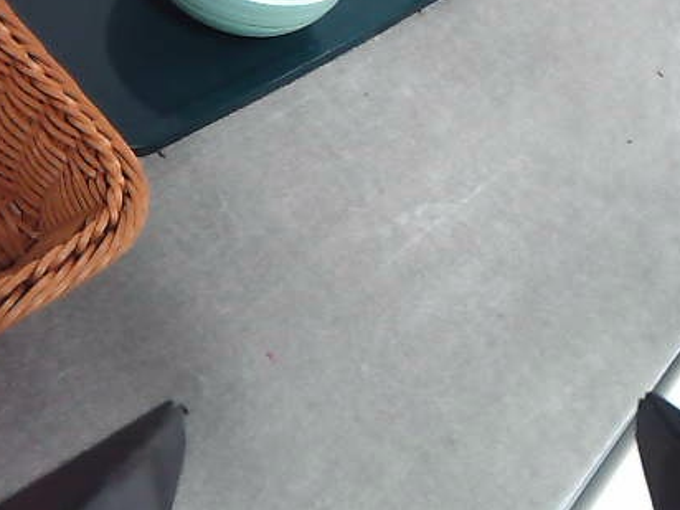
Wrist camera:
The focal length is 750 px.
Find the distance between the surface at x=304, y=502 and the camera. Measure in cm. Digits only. 32.5
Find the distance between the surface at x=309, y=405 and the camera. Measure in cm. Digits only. 34.2
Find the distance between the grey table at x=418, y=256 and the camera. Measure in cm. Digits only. 38.9
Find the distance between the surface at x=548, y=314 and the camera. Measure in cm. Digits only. 39.9
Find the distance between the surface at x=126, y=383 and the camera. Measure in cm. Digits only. 32.4
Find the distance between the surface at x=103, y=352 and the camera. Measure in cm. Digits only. 32.6
